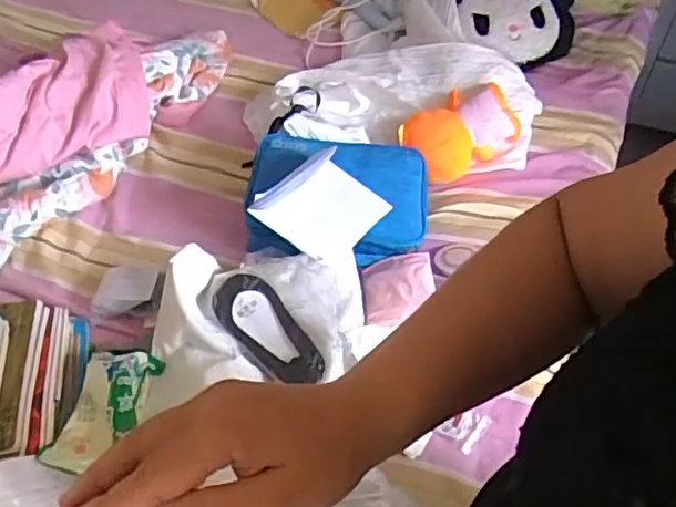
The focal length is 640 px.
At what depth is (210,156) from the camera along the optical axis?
1.135 m

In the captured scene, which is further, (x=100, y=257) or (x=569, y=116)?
(x=569, y=116)

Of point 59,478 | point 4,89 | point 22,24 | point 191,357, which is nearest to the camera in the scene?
point 59,478

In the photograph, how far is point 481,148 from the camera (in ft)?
3.555

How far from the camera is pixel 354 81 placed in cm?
115.2

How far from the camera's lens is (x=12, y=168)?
1.053 m

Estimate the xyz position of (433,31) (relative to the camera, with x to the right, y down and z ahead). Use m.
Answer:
(0.175, -0.406, 1.177)

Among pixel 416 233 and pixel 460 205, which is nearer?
pixel 416 233

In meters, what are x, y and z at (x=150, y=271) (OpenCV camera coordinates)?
(-0.281, 0.027, 0.964)

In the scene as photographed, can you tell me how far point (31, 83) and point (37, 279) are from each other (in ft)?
1.130

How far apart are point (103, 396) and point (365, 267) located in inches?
15.87

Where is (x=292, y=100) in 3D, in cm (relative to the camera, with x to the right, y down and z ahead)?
(-7.9, -26.3, 110.2)

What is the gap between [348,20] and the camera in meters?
1.313

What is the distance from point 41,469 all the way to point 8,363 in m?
0.155

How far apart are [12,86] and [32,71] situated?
0.180ft

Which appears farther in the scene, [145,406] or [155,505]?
[145,406]

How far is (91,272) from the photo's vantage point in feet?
3.377

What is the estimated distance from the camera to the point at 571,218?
1.296 feet

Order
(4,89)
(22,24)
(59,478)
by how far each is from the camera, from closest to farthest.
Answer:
1. (59,478)
2. (4,89)
3. (22,24)

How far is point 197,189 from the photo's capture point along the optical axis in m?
1.098

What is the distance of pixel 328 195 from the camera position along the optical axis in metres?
0.905

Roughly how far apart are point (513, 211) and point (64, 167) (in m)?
0.755

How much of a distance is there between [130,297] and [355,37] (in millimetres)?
702
